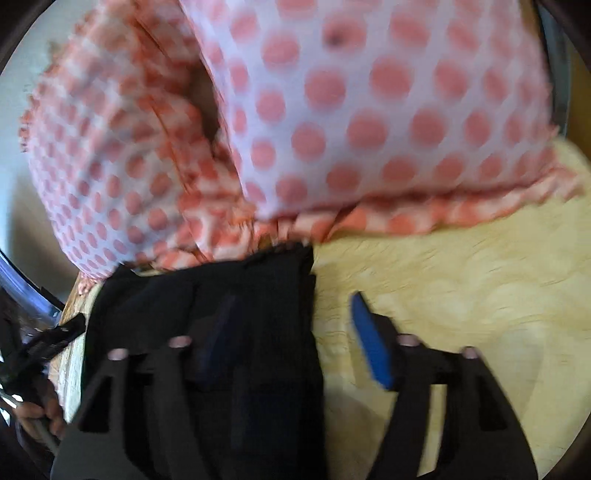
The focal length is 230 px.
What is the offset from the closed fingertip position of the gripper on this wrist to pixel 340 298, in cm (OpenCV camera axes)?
(3.2, 0.6, 3.2)

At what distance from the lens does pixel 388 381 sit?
0.061 meters

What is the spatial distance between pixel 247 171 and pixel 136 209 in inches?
5.89

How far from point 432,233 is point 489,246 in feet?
0.179

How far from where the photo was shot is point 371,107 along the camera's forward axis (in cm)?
12.7

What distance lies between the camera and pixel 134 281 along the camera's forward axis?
0.687 ft

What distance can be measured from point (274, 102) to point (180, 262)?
0.620 feet

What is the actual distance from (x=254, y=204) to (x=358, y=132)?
0.418 ft

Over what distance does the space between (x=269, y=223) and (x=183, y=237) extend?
0.106 meters

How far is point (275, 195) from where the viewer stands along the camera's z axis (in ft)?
0.665

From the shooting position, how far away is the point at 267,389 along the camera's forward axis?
0.340 feet

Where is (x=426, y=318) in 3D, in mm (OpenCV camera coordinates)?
(88, 52, 127)

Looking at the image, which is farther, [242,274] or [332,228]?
[332,228]

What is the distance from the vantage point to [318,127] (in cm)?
14.9

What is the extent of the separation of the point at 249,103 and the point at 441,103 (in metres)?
0.146

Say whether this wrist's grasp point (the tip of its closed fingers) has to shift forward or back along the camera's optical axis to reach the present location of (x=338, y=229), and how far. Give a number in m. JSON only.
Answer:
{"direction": "forward", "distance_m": 0.068}

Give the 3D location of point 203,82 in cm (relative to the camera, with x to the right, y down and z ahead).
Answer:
(-11.9, -20.5, 22.3)

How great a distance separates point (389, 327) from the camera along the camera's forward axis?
8.4cm

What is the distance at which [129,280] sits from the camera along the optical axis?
211mm

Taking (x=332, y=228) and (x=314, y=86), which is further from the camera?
(x=332, y=228)

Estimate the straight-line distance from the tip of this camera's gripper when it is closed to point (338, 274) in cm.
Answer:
5.7

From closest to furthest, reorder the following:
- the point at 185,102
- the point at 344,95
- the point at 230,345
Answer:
the point at 230,345, the point at 344,95, the point at 185,102

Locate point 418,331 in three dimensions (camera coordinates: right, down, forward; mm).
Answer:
(81, 59, 125)

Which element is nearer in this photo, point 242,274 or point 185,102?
point 242,274

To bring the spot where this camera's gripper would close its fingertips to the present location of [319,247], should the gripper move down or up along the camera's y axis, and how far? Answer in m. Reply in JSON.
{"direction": "up", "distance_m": 0.031}

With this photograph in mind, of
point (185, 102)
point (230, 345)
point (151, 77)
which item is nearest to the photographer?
point (230, 345)

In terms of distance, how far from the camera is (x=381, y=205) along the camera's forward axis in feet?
0.612
